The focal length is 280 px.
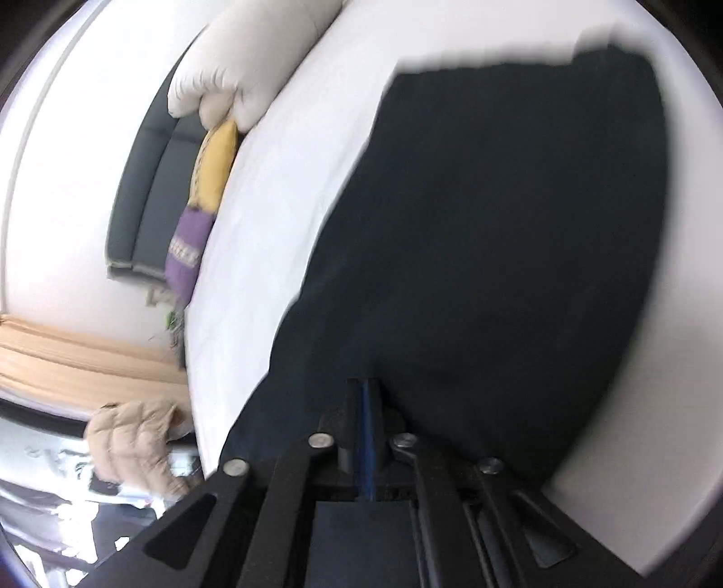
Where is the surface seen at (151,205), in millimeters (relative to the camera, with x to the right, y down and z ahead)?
(-1456, -723, 1427)

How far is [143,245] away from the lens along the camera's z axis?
148.6cm

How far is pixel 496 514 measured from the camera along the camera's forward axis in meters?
0.049

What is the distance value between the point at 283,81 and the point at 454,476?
1021 millimetres

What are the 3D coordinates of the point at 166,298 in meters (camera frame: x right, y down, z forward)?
(-1.550, -0.091, 1.824)

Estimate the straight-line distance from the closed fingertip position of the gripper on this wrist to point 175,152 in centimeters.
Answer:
213.8

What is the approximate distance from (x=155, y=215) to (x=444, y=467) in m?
2.150

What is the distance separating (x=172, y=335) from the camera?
1.858 meters

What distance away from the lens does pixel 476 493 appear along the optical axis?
0.201 ft

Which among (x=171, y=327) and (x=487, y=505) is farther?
(x=171, y=327)

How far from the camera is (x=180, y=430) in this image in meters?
1.171

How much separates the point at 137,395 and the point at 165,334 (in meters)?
0.786

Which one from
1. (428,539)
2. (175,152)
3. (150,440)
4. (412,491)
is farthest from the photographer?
(175,152)

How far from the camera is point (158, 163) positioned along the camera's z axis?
1343mm

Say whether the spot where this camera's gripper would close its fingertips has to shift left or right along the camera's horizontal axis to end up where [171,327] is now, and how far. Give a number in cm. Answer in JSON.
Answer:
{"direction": "left", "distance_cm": 152.4}

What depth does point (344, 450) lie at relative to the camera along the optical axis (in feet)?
0.255

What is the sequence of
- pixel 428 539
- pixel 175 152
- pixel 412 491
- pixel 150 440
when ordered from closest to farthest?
1. pixel 428 539
2. pixel 412 491
3. pixel 150 440
4. pixel 175 152

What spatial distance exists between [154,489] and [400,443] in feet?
4.779

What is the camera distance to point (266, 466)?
0.072m

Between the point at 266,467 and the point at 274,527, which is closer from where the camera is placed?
the point at 274,527

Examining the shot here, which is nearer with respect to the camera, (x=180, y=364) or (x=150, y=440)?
(x=150, y=440)

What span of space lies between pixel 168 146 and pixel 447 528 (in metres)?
2.216

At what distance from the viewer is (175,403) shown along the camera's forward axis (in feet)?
3.847

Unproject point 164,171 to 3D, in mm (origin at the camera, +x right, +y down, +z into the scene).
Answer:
(-1366, -961, 1398)

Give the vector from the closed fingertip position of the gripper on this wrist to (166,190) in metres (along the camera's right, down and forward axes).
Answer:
(-1.361, -0.869, 1.338)

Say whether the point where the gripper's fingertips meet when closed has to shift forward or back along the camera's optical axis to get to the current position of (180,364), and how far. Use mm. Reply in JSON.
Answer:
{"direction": "forward", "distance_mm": 1595}
